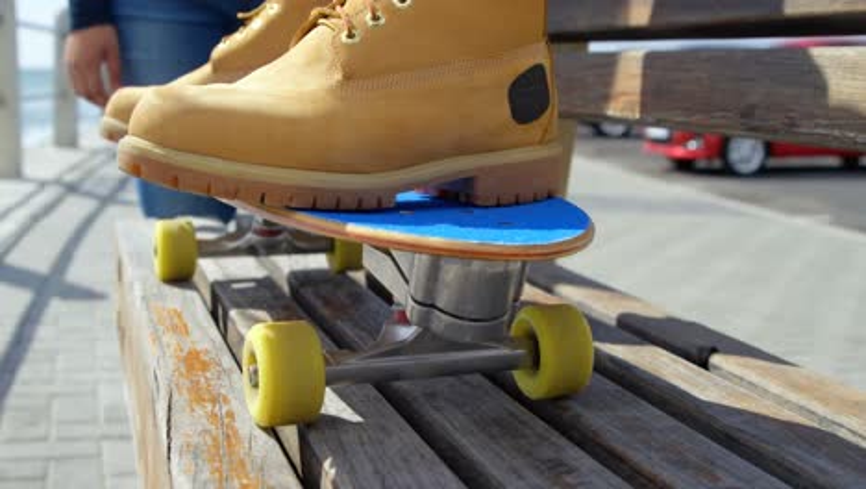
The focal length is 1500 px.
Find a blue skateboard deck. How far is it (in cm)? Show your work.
Position in the image: (450, 226)
Endpoints: (235, 204), (591, 234)
Span in the image = √((591 - 235)² + (234 - 204)²) = 357 px
True span ≈ 22.2 cm
Distance from the camera = focal length · true span / span in the image = 1500 · 22.2 / 357 = 93.3 cm
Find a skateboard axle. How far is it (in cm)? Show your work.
Position in the image: (426, 358)
Endpoints: (326, 365), (533, 351)
Span in the image = √((533 - 326)² + (365 - 351)²) = 207 px
True span ≈ 14.2 cm
Distance from the camera = focal length · true span / span in the image = 1500 · 14.2 / 207 = 102.9 cm
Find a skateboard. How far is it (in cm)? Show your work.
Position in the image: (432, 304)
Endpoints: (247, 341), (587, 245)
Span in the image = √((587 - 247)² + (341 - 245)²) = 353 px
True span ≈ 23.7 cm
Distance from the camera = focal length · true span / span in the image = 1500 · 23.7 / 353 = 100.7 cm
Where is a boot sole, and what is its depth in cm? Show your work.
Position in the image: (356, 188)
Endpoints: (119, 165), (567, 180)
Span in the image = √((567 - 119)² + (180 - 165)²) = 448 px
True span ≈ 28.8 cm
Distance from the camera = focal length · true span / span in the image = 1500 · 28.8 / 448 = 96.4 cm
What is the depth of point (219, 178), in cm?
95.0
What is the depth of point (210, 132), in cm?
95.6
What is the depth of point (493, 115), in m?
1.01
